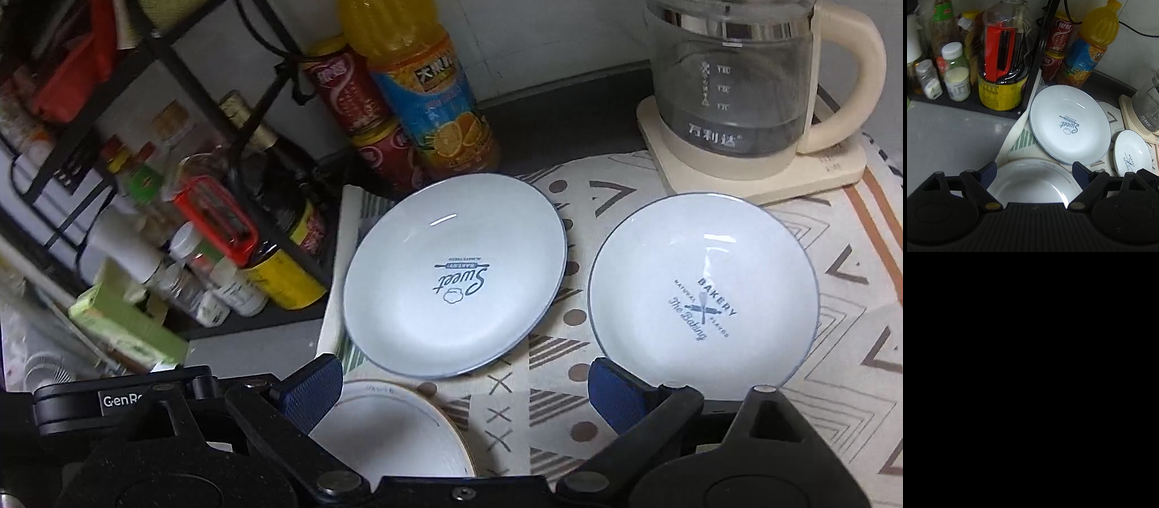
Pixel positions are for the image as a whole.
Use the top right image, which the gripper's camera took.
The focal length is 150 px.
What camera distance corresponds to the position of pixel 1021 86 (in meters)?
0.261

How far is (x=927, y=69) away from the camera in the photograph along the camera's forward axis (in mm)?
223

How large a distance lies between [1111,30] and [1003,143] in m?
0.328

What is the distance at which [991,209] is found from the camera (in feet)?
0.186

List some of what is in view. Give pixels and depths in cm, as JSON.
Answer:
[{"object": "grey counter", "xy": [949, 139], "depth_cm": 27.0}]

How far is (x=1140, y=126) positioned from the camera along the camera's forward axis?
356mm

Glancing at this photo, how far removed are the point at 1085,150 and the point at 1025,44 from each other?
0.258 meters

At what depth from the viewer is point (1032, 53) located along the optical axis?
21.3 cm

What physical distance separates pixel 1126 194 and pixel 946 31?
0.339 m

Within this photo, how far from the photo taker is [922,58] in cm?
22.4

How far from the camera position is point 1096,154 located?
297 mm

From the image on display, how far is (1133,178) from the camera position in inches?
3.00

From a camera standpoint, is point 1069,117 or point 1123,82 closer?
point 1069,117

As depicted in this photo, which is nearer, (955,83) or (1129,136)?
(955,83)

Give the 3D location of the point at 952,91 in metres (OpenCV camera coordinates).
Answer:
(-0.176, -0.075, 0.272)

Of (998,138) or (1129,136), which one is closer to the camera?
(998,138)

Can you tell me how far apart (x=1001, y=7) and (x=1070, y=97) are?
27.3 centimetres

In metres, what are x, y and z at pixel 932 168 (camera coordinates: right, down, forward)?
(-0.208, 0.086, 0.233)
